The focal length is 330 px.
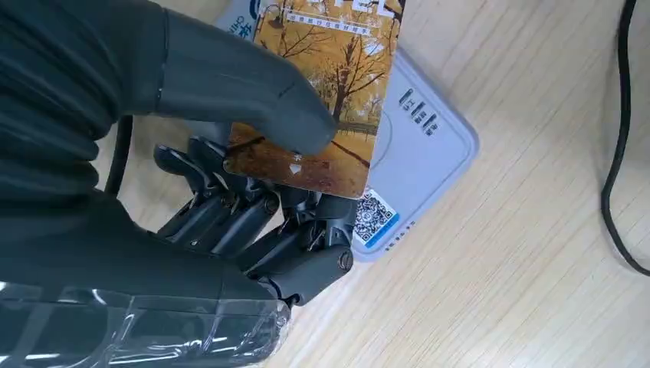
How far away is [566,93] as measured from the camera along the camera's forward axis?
7.33 inches

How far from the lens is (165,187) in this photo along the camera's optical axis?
167 millimetres

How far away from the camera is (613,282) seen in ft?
0.75

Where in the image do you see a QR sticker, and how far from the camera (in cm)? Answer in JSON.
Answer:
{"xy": [373, 218], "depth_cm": 15.8}

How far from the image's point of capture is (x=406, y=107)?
0.14 m

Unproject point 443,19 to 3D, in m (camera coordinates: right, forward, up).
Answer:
(0.060, 0.167, 0.085)

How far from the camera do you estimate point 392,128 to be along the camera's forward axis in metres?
0.15

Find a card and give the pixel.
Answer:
(330, 83)

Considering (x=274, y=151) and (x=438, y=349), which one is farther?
(x=438, y=349)

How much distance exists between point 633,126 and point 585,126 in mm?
32

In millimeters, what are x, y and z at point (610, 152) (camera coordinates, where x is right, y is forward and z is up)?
(174, 200, 20)

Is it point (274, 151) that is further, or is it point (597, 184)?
point (597, 184)

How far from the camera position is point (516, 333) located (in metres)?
0.22

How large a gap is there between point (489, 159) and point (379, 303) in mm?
106

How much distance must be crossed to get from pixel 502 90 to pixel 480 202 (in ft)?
0.21

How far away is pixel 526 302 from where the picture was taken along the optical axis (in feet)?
0.72

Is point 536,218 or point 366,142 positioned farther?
point 536,218

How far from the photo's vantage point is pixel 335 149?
0.12 meters

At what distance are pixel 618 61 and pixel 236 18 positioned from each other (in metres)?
0.21
